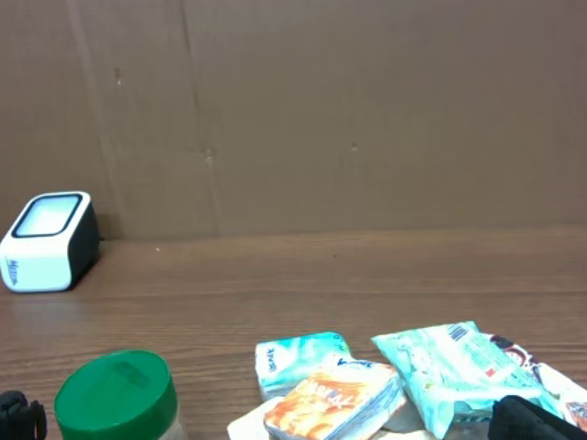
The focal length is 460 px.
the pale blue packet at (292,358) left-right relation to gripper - right
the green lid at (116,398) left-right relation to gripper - left
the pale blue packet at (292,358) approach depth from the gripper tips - 8.4 in
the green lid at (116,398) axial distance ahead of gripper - 4.8 in
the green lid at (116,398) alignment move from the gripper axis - 3.4 in to the left, then 4.2 in down
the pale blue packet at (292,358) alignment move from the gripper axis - 0.5 in to the right, then 5.9 in down
